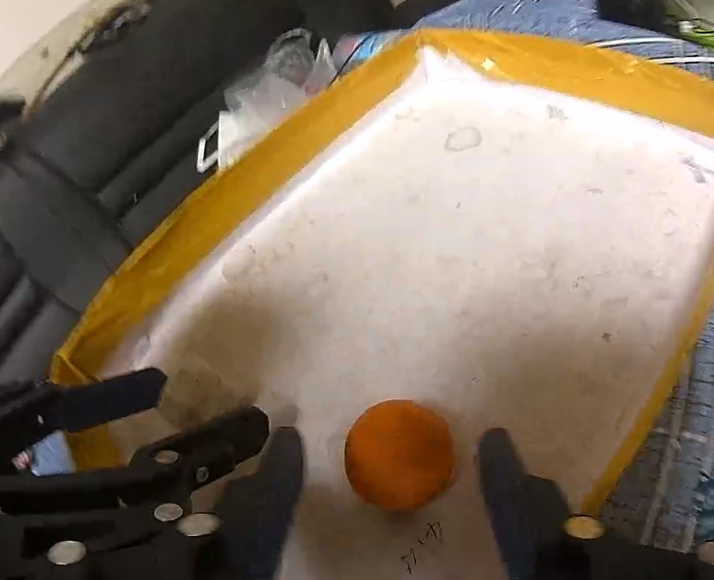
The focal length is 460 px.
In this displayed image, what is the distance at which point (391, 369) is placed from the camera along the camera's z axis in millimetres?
178

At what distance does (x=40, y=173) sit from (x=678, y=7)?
97.4 cm

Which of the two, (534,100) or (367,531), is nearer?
(367,531)

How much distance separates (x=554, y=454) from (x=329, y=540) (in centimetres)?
8.3

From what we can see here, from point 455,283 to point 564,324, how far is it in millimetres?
51

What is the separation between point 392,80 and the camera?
0.947 ft

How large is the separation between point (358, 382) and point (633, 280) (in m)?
0.120

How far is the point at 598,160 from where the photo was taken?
8.10 inches

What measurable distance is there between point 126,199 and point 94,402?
0.774m

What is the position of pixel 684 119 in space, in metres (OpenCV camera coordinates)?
(0.170, -0.094, 0.185)

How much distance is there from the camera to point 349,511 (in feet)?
0.487

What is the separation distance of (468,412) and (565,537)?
0.090 metres

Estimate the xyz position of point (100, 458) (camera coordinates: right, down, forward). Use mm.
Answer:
(-116, 73, 172)

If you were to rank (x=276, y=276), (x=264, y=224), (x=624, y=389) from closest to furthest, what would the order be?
(x=624, y=389) < (x=276, y=276) < (x=264, y=224)

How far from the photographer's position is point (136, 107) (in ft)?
2.610

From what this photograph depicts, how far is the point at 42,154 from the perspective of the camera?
2.359ft

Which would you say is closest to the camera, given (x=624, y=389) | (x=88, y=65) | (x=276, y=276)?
(x=624, y=389)

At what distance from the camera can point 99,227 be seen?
0.786 m

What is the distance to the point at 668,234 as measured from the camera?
0.166 meters

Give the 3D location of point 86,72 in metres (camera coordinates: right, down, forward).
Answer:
(-0.566, -0.459, 0.755)

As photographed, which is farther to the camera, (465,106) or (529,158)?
(465,106)

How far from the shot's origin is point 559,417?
14.2cm

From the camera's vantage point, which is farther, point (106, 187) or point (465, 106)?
point (106, 187)
